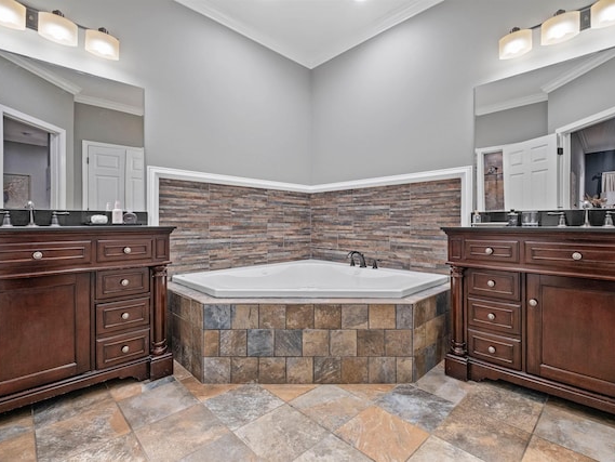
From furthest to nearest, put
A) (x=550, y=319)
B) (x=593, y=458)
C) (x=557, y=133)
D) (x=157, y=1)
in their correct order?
(x=157, y=1)
(x=557, y=133)
(x=550, y=319)
(x=593, y=458)

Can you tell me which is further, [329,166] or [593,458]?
[329,166]

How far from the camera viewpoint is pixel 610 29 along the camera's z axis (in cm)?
191

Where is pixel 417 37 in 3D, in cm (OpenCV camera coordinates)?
(95, -167, 280)

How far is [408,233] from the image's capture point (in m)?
2.84

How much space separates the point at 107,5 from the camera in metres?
2.34

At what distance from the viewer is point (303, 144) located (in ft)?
12.0

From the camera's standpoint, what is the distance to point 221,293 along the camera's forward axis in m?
2.01

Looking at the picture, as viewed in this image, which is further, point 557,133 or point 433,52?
point 433,52

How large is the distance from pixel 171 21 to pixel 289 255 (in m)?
2.31

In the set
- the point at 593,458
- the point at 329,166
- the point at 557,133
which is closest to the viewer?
the point at 593,458

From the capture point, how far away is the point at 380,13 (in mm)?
2863

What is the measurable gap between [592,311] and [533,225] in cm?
74

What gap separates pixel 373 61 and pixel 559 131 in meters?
1.74

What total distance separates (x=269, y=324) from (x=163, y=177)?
4.92 ft

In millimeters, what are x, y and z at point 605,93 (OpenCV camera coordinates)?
(1788, -822, 1921)

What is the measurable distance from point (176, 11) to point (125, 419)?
9.54ft

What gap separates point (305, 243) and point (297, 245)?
4.3 inches

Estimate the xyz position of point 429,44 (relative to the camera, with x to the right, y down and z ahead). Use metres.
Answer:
(1.03, -1.56, 2.72)

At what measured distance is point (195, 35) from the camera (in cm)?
281

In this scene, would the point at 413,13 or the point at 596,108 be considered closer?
the point at 596,108

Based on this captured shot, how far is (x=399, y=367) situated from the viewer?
75.9 inches

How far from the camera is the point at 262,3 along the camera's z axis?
2.77m
